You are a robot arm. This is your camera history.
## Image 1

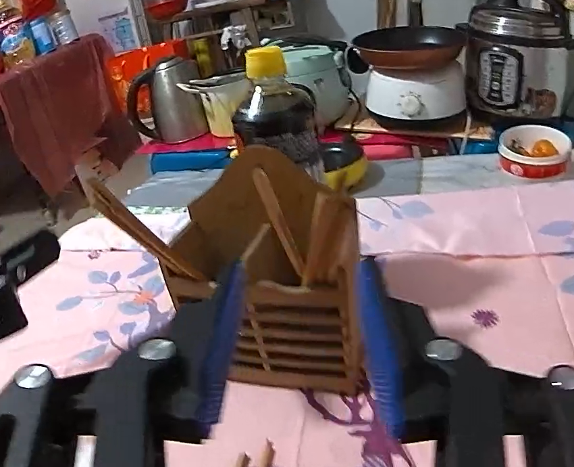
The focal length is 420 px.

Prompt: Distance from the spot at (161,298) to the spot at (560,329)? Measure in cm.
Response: About 43.5 centimetres apart.

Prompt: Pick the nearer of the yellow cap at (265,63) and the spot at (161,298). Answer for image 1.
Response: The yellow cap at (265,63) sits closer.

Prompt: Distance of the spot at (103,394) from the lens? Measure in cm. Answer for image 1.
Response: The camera is 7.7 centimetres from the spot at (103,394).

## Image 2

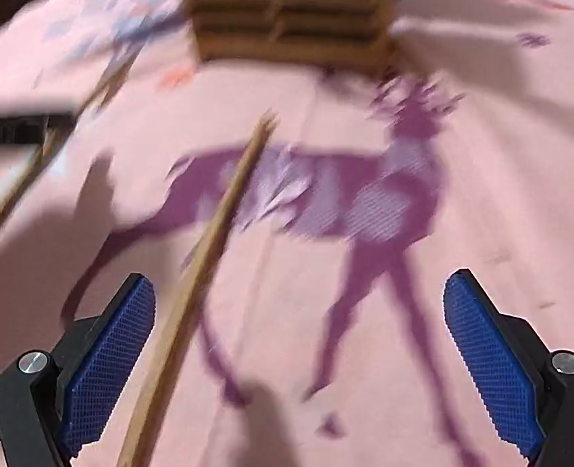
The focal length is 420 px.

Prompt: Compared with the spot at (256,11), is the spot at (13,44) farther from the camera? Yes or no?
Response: Yes

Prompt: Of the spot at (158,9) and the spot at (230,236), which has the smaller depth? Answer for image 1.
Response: It's the spot at (230,236).

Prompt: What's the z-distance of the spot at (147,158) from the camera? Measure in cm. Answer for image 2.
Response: 22.5 centimetres or so.

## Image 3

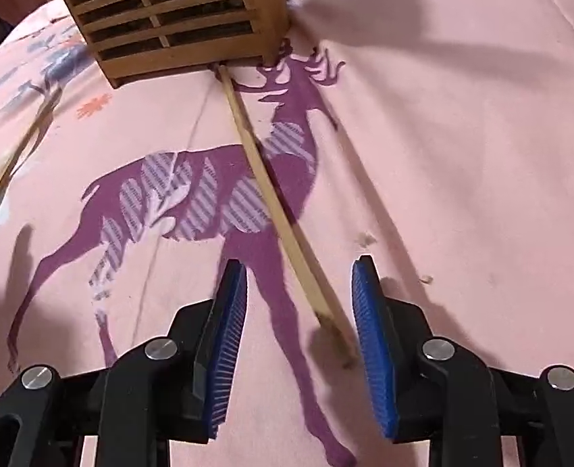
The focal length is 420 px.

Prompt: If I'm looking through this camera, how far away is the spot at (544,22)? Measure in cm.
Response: Close to 19.8 centimetres.

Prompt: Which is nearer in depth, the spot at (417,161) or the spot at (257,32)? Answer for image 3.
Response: The spot at (417,161) sits closer.

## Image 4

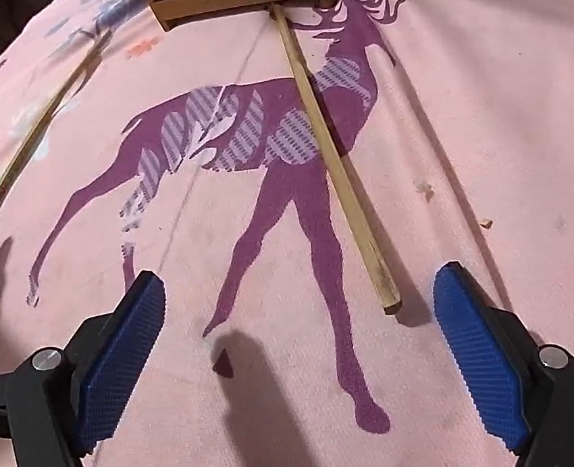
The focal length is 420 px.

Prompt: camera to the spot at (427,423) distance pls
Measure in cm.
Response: Around 9.9 centimetres.

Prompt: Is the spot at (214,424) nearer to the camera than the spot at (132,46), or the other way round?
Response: The spot at (214,424) is in front.

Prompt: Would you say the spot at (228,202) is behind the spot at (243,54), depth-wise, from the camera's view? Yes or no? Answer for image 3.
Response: No

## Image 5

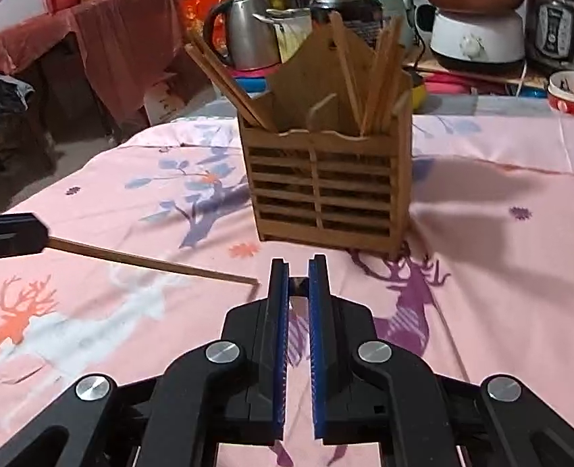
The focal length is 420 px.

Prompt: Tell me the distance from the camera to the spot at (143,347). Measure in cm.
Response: That's 31.1 centimetres.

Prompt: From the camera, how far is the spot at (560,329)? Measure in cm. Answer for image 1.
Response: 32.1 centimetres or so.

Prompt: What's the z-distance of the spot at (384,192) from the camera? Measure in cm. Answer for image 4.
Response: 13.9 centimetres, roughly.

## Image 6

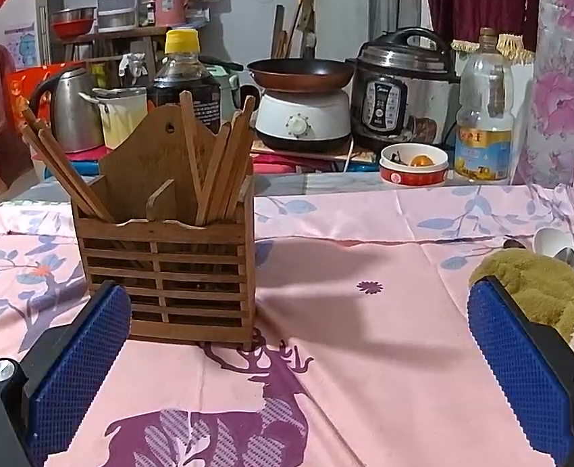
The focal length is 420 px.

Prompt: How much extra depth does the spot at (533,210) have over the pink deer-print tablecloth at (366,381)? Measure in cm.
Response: Depth difference is 25.2 centimetres.

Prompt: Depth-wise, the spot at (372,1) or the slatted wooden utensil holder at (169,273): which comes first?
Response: The slatted wooden utensil holder at (169,273).

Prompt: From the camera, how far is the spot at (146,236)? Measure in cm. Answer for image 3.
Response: The spot at (146,236) sits about 19.4 centimetres away.

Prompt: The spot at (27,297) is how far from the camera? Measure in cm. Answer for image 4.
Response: 17.6 centimetres, roughly.

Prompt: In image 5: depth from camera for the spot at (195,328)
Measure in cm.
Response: Estimated at 32.7 centimetres.

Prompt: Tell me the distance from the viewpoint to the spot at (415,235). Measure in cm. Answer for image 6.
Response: About 52.7 centimetres from the camera.

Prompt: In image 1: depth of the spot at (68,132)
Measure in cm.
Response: The depth is 174.9 centimetres.

